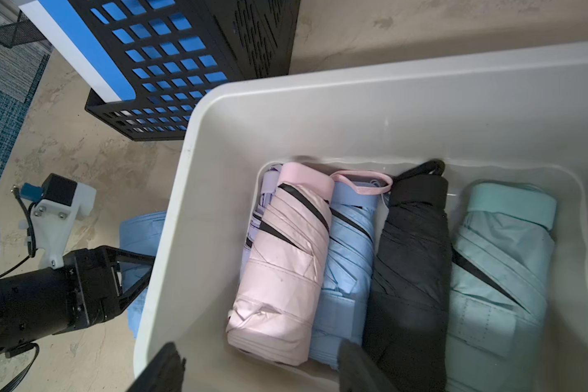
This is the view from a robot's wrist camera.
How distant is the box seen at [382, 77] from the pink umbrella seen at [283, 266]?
Around 14.2 centimetres.

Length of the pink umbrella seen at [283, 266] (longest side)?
Around 15.4 centimetres.

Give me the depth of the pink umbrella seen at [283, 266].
Around 22.1 centimetres.

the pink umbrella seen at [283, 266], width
Around 6.2 centimetres.

